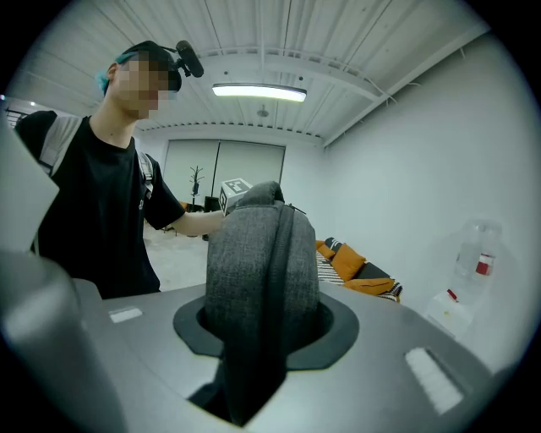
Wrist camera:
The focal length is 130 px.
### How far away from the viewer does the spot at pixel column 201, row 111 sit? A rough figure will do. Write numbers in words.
two hundred thirteen centimetres

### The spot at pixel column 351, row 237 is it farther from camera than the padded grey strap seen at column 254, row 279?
yes

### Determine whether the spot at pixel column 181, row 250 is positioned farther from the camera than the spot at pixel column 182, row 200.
no

